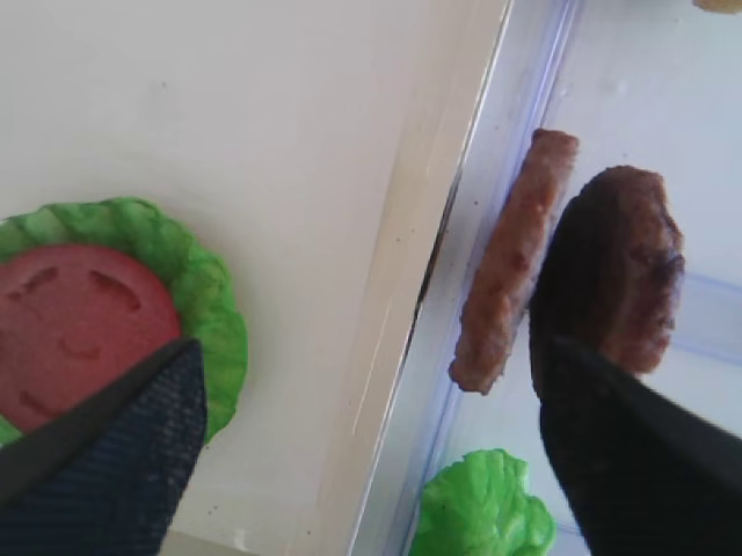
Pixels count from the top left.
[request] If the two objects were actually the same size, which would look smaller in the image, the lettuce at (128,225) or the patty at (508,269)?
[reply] The lettuce
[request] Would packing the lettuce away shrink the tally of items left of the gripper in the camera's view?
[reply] Yes
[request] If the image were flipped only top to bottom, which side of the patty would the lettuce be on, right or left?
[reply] Left
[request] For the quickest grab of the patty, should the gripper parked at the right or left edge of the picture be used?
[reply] Right
